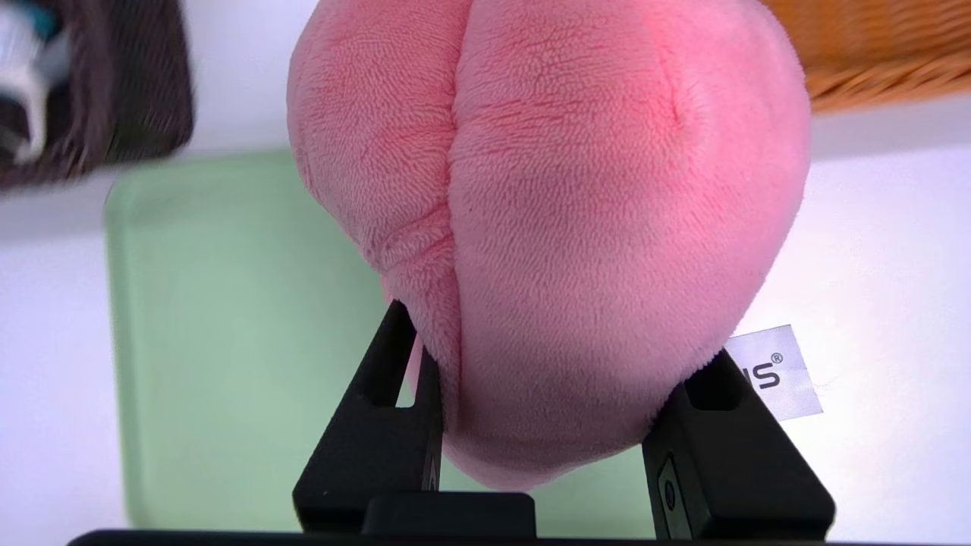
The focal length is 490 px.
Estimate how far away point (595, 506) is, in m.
0.300
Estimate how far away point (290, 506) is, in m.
0.332
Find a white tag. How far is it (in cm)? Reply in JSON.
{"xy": [763, 351], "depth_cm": 28.6}
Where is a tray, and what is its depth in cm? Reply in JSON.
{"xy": [247, 302], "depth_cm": 33.7}
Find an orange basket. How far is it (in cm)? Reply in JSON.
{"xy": [884, 48], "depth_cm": 27.6}
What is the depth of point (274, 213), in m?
0.335
